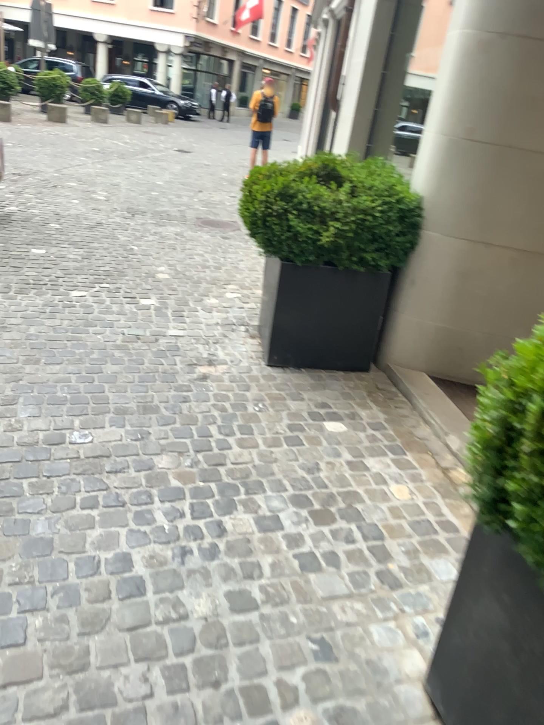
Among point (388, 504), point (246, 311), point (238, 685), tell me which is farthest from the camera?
point (246, 311)

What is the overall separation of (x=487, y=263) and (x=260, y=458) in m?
1.59

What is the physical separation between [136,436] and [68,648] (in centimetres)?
106

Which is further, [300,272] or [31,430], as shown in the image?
[300,272]

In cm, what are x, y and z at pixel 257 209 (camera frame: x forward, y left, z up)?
(310, 7, 75)

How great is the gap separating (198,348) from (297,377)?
60 centimetres

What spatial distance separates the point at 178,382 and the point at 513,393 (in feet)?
6.98

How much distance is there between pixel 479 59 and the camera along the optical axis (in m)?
2.84

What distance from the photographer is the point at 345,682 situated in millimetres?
1520

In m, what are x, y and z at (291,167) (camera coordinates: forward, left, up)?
(3.16, -0.11, 0.99)

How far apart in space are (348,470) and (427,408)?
758mm

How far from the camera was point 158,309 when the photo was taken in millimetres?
3936

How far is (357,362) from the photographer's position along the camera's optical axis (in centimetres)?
340

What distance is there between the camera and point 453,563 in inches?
77.4

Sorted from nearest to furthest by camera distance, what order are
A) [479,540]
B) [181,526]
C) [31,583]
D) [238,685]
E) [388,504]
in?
1. [479,540]
2. [238,685]
3. [31,583]
4. [181,526]
5. [388,504]

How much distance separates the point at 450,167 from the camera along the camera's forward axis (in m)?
3.01

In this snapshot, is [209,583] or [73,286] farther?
[73,286]

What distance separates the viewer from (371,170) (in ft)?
10.4

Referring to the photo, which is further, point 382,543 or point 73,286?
point 73,286

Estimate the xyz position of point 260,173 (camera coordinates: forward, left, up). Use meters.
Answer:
(3.20, 0.06, 0.97)

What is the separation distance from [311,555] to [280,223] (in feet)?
5.60

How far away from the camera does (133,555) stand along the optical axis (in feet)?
6.08

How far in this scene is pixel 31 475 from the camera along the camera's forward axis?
2164 millimetres
